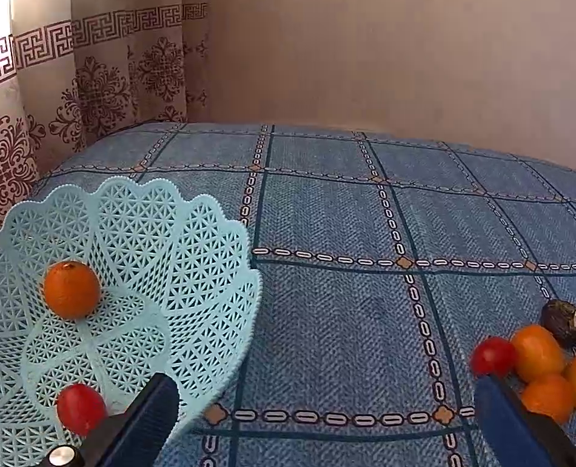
The red tomato @ (80, 408) sits 0.147 meters from the camera.
The camera sees the light-blue lattice basket @ (205, 252) at a depth of 0.234 meters.
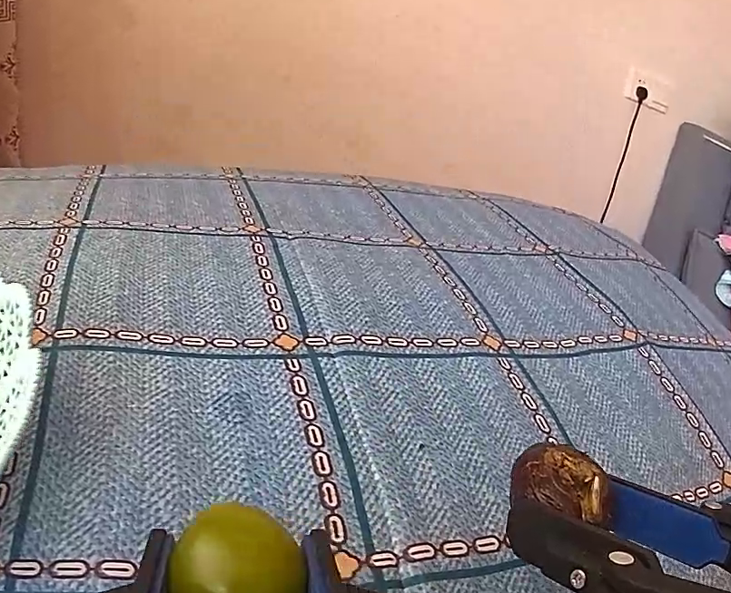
The brown fruit @ (558, 481) sits 0.165 meters from the camera.
The camera sees the green tomato @ (237, 572) at a depth of 0.094 meters.
